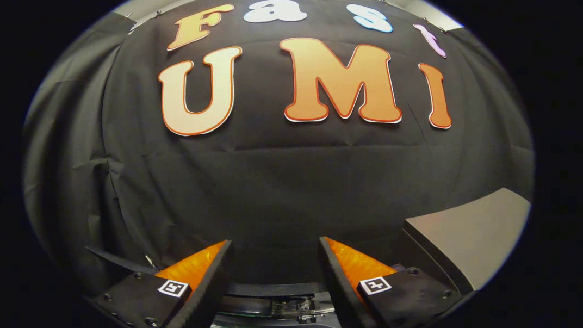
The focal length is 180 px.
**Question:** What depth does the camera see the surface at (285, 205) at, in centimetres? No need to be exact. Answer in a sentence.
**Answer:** Looking through the camera, the surface at (285, 205) is about 51 cm away.

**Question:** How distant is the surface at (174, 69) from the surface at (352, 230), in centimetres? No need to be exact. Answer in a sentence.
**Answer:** The surface at (174, 69) lies at a distance from the surface at (352, 230) of about 90 cm.

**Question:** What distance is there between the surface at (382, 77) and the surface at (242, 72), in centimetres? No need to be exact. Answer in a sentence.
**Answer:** Between the surface at (382, 77) and the surface at (242, 72), the distance is 44 cm.

